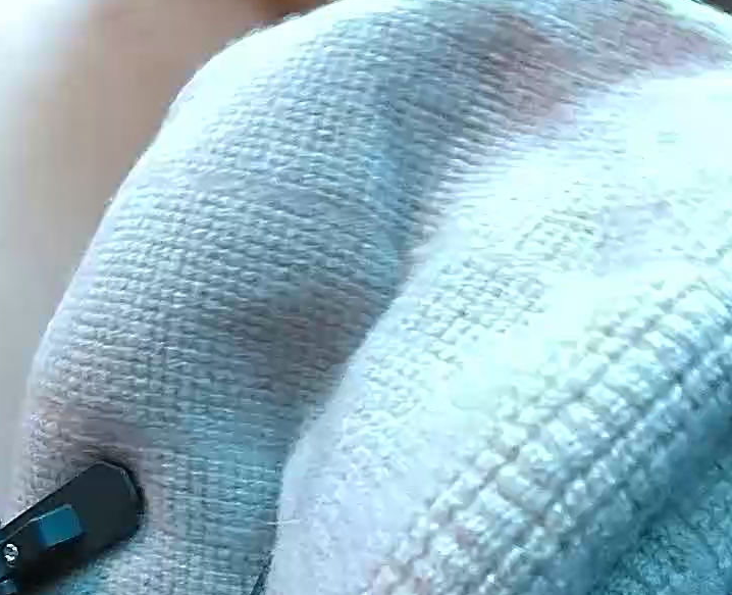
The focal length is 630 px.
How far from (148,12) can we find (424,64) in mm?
1556

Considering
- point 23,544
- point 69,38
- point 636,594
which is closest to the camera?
point 636,594

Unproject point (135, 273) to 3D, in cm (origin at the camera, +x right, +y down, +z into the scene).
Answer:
(-4.6, -0.6, 12.1)

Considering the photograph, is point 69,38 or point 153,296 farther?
point 69,38

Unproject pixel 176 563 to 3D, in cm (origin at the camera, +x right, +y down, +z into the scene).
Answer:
(-4.2, 5.6, 12.3)

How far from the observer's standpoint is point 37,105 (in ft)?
4.488

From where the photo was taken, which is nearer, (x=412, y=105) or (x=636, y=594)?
(x=636, y=594)

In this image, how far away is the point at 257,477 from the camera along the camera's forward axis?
123mm

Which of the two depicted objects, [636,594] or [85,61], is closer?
[636,594]

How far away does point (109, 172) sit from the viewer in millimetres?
1456

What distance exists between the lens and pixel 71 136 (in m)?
1.411

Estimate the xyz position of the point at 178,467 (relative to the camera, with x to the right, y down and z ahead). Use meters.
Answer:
(-0.040, 0.035, 0.125)

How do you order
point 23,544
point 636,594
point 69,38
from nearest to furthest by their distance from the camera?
point 636,594
point 23,544
point 69,38

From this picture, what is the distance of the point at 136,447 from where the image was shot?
126 mm

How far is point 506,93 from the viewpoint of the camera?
4.59 inches

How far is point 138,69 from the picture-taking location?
56.09 inches

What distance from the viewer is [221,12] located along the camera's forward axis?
1.450 m

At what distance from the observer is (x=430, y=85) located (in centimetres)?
11.9

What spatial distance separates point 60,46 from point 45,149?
26.4 cm

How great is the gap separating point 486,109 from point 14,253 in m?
1.589

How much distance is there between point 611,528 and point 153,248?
0.318ft

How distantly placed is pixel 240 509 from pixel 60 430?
1.81 inches

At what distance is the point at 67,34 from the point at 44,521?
62.39 inches
